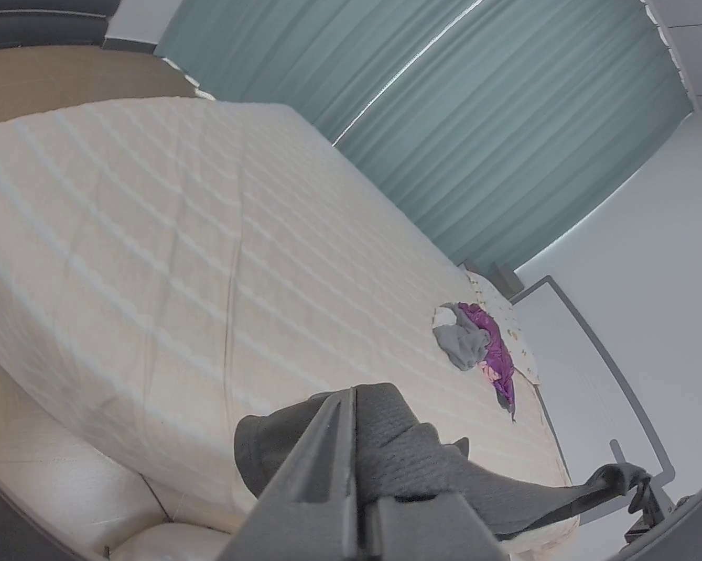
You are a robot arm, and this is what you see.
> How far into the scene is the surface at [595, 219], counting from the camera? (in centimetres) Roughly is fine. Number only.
155
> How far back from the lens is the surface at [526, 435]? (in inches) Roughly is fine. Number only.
34
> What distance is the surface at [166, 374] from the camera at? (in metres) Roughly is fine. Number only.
0.27
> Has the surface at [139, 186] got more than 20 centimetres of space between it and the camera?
Yes.
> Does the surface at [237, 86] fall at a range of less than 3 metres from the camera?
Yes.
